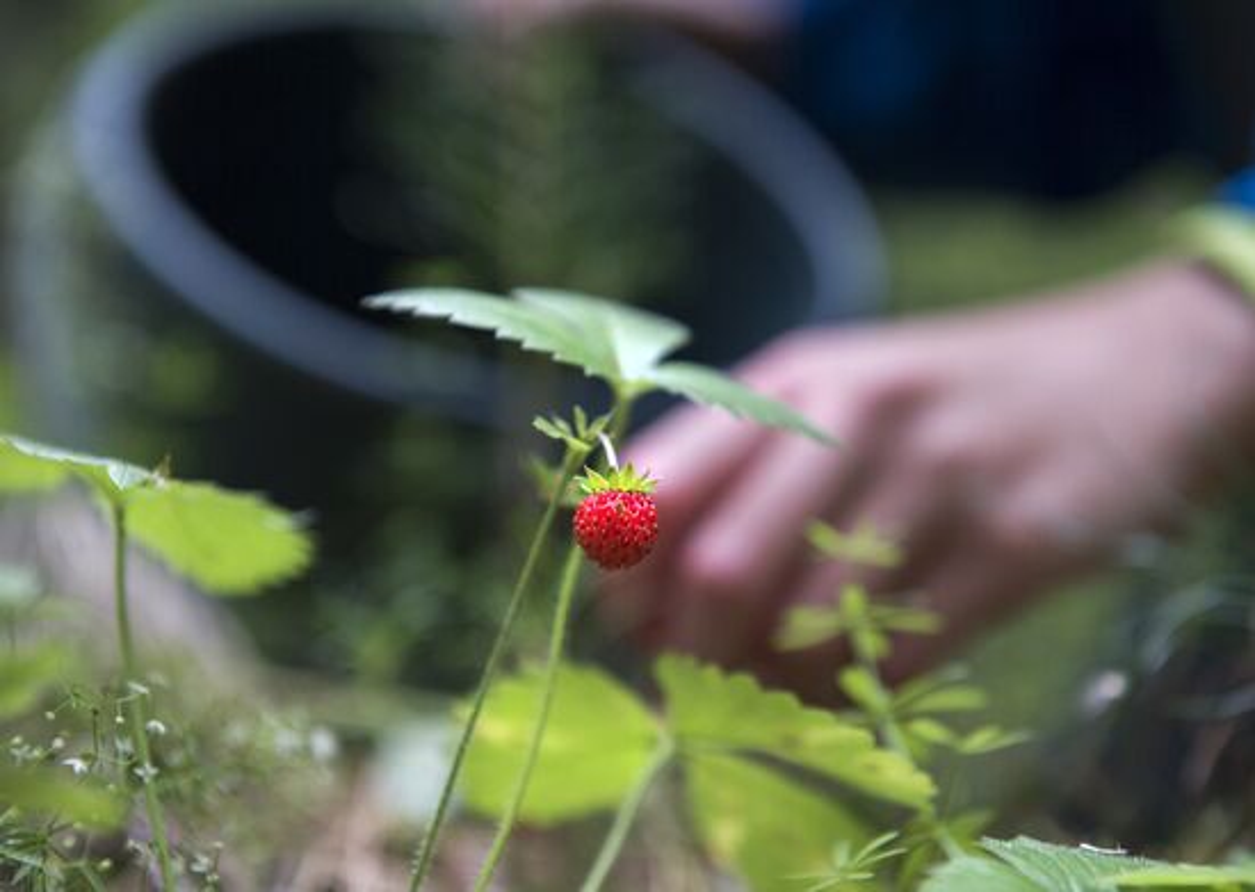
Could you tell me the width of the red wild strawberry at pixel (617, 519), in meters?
0.011 meters
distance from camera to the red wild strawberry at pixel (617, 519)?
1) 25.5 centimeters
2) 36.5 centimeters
2
